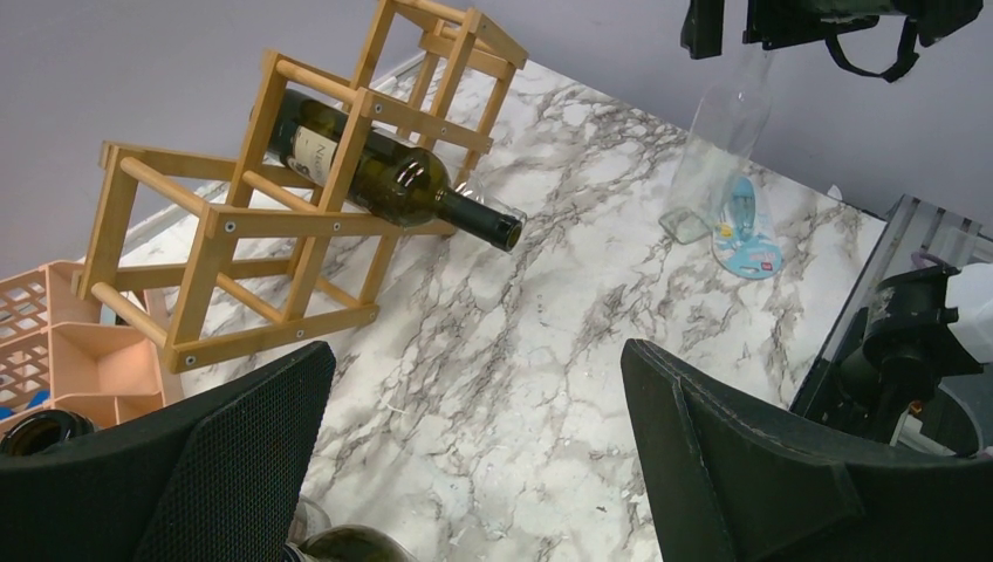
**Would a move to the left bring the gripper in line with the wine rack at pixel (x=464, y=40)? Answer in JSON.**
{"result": true}

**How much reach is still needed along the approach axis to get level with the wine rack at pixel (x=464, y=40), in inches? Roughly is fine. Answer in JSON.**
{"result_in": 16}

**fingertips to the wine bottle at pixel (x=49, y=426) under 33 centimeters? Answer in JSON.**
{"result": true}

